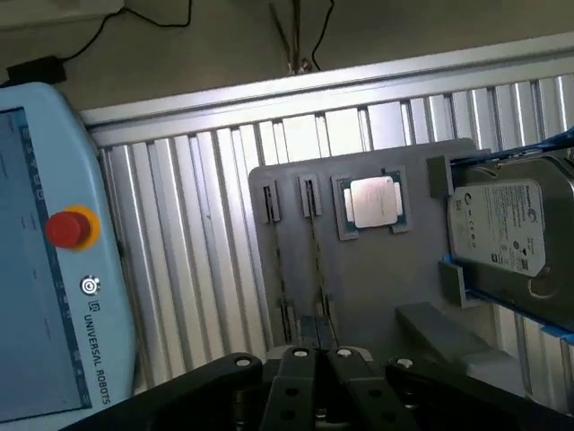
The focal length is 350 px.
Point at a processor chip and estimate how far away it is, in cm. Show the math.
Pixel: (372, 201)
Edge pixels: (343, 204), (401, 198)
Span in the image = √((401 - 343)² + (204 - 198)²) = 58 px
Actual span ≈ 5.1 cm
Depth = focal length · actual span / span in the image = 350 · 5.1 / 58 = 30.8 cm
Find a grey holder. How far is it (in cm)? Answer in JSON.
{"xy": [378, 288], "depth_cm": 32.4}
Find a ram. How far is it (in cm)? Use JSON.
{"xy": [317, 259], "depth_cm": 32.2}
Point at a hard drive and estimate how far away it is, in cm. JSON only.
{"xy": [503, 225], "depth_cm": 23.4}
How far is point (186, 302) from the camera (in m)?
0.34
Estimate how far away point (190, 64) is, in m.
1.17
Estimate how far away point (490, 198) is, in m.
0.25
